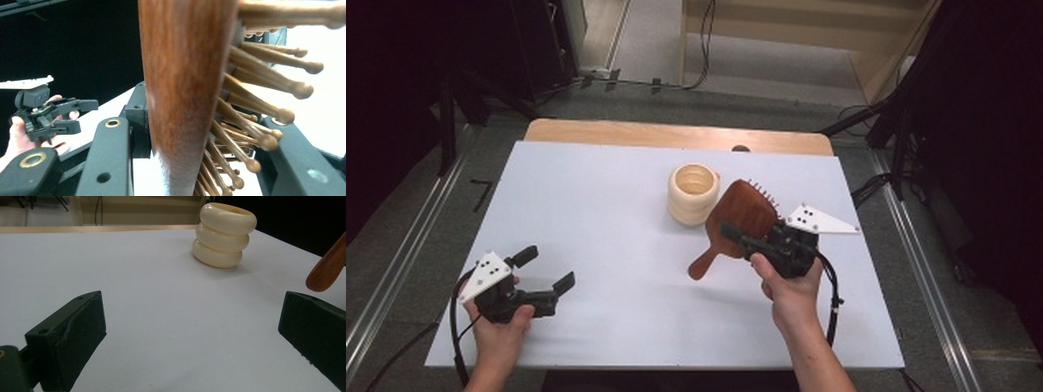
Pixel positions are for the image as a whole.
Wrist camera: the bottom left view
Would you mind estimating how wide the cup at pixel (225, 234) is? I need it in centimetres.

Approx. 9.9 cm.

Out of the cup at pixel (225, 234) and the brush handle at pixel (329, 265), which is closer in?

The brush handle.

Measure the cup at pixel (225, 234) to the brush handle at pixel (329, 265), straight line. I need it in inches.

Approx. 6.0 in.

